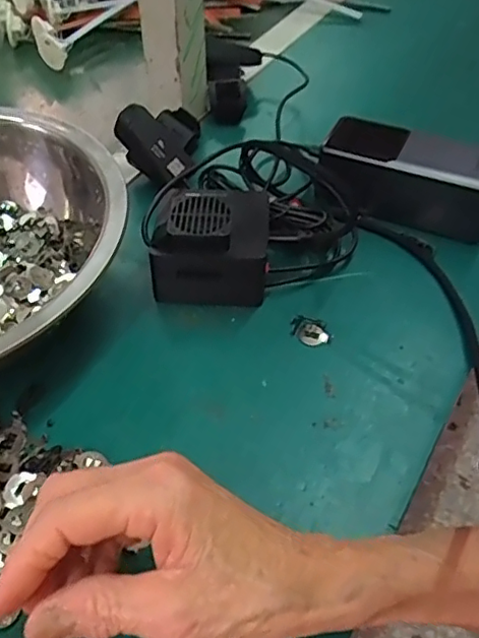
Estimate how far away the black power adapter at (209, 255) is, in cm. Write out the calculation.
Edge pixels: (149, 248), (267, 248)
Physical size: about 8.1 cm
Size in pixels = 267 - 149 = 118 px
Focal length: about 590 px
Depth = focal length * physical size / size in pixels = 590 * 8.1 / 118 = 40.5 cm
